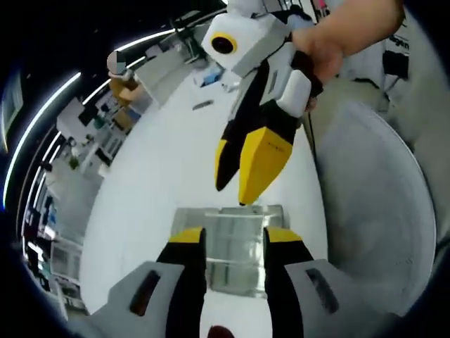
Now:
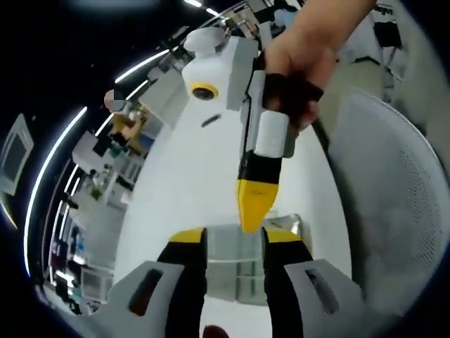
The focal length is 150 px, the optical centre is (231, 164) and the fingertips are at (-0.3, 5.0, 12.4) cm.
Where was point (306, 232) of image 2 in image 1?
[287, 223]
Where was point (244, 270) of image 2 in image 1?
[218, 255]
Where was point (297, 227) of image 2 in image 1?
[280, 216]
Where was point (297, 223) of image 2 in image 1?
[279, 213]
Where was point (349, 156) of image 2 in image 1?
[336, 161]
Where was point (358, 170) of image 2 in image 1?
[343, 175]
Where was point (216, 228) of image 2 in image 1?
[193, 211]
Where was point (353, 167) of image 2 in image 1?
[339, 172]
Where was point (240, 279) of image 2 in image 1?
[214, 266]
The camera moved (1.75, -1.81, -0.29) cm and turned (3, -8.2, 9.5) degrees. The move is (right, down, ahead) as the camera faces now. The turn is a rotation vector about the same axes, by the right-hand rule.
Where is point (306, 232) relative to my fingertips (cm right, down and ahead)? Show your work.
In image 1: (287, 223)
Lens distortion: too large to triangulate
Depth by eye ~ 23.3 cm
Right of the camera ~ 13.9 cm
Down from the camera ~ 12.7 cm
Offset = (right, down, depth) - fingertips = (13.9, 12.7, 23.3) - (-0.3, 5.0, 12.4) = (14.2, 7.7, 10.9) cm
Would the fingertips close on that exact spot? no
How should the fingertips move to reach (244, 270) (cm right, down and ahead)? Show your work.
In image 1: (218, 255)
Lens distortion: too large to triangulate
Depth by eye ~ 23.0 cm
Right of the camera ~ 2.4 cm
Down from the camera ~ 20.0 cm
Offset = (right, down, depth) - fingertips = (2.4, 20.0, 23.0) - (-0.3, 5.0, 12.4) = (2.7, 15.0, 10.6) cm
Would the fingertips close on that exact spot? no
